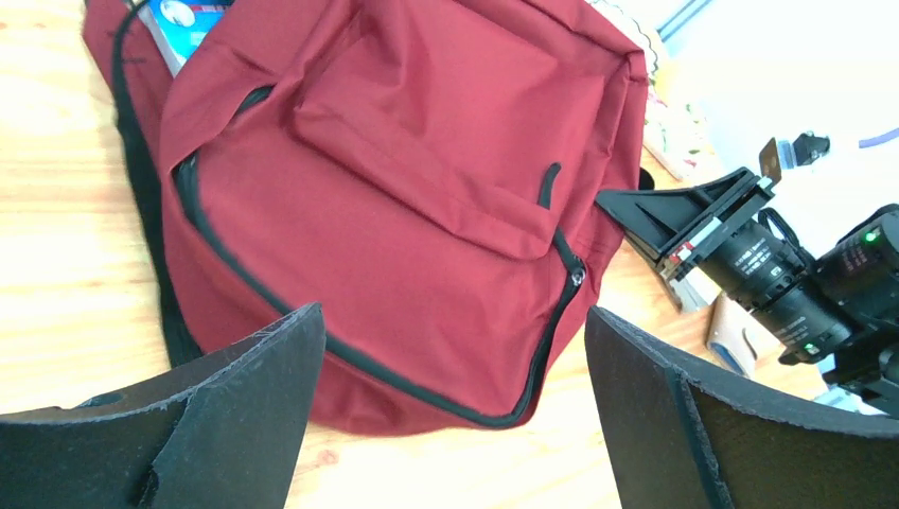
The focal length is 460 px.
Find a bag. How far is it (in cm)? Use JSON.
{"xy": [385, 142], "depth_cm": 34.0}
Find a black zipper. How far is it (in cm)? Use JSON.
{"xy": [341, 350], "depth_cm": 27.0}
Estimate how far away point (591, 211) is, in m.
0.407
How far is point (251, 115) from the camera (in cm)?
28.2
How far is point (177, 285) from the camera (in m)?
0.274
